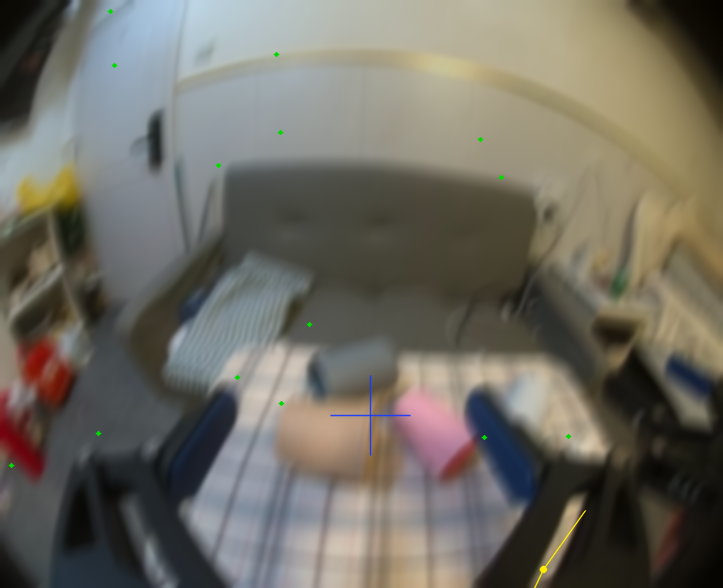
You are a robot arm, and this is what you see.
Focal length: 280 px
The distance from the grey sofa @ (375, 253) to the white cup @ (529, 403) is 29.2 inches.
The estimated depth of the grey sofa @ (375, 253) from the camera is 36.7 inches.
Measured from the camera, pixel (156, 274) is 48.3 inches away.
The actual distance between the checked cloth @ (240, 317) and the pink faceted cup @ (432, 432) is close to 25.4 inches.
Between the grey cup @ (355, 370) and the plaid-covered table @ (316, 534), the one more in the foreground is the plaid-covered table.
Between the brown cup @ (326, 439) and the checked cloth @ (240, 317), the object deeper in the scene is the checked cloth.
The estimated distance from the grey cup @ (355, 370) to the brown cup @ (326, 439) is 4.1 inches.
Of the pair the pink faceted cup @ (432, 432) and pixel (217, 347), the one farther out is pixel (217, 347).
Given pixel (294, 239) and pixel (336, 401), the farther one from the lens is pixel (294, 239).
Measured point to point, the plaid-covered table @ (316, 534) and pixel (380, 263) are 33.1 inches apart.
